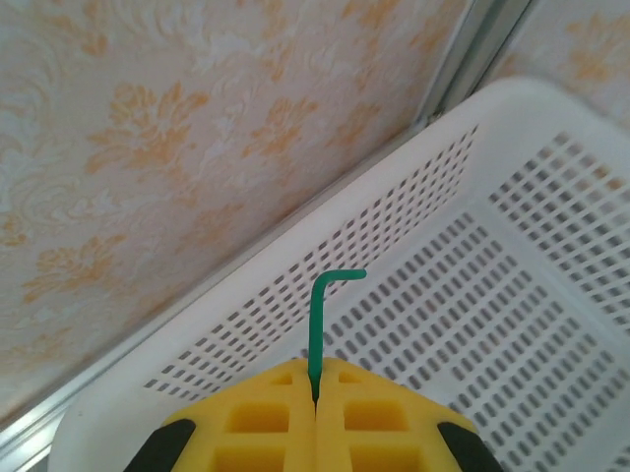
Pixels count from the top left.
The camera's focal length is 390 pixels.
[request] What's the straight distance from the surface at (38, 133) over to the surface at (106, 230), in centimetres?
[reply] They're about 7.6 cm apart.
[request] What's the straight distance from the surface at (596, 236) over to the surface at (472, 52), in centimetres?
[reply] They're about 17.0 cm apart.
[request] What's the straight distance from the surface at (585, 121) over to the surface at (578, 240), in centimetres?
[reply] They're about 8.6 cm apart.
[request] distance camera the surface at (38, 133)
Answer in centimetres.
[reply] It's 13.2 cm away.
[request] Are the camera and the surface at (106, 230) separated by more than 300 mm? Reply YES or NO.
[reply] NO
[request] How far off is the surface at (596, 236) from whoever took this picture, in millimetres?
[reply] 262 mm from the camera.
